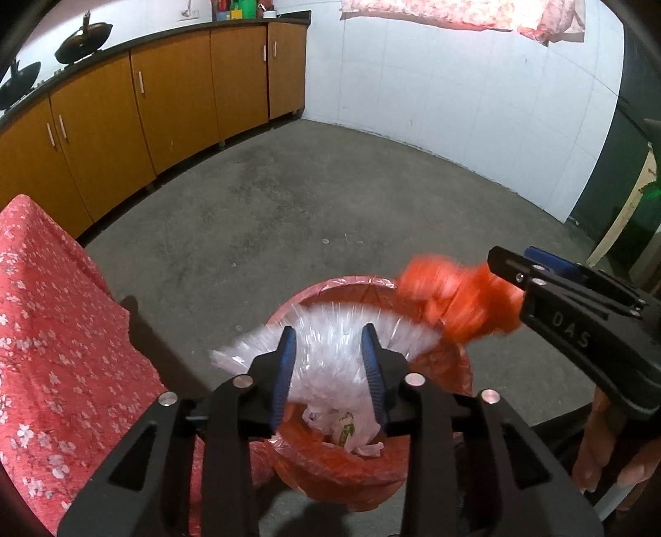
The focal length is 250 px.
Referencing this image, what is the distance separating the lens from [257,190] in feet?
3.163

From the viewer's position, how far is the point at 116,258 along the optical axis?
699 mm

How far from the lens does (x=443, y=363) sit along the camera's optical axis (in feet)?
1.033

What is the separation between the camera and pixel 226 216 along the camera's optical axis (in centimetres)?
85.4

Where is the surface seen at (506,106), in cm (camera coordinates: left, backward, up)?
(-91.9, -87.8, 84.4)

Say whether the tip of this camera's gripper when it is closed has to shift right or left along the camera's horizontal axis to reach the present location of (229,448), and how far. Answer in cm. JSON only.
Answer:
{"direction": "left", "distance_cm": 2.5}

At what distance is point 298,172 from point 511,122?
1.158 m

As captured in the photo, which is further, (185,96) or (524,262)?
(185,96)

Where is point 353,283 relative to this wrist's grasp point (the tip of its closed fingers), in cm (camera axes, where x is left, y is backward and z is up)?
(-3.3, -21.5, 1.4)

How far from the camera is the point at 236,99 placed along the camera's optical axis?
1078mm

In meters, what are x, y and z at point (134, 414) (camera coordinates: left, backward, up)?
(0.180, -0.152, -0.134)

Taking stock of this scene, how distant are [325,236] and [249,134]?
1048 millimetres

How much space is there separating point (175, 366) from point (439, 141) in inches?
62.81

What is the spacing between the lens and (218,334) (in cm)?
57.3

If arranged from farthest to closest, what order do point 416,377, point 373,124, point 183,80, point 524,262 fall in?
point 373,124 → point 183,80 → point 524,262 → point 416,377

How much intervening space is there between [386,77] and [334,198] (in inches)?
36.08

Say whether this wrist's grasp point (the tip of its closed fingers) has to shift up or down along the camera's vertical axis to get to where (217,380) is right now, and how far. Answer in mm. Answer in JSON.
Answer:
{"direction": "down", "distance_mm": 219}

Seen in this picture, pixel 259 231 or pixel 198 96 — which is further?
pixel 198 96

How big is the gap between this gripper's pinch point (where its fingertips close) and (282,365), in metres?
0.040

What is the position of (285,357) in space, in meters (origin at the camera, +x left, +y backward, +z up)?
(0.019, -0.102, -0.037)

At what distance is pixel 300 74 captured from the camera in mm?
1330

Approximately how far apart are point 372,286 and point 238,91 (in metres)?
1.323

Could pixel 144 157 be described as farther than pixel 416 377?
Yes

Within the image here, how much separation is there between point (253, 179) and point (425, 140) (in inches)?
39.75

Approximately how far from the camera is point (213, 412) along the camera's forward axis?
6.1 centimetres

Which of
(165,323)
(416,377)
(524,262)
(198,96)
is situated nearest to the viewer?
(416,377)

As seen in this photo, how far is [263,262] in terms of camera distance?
2.383 ft
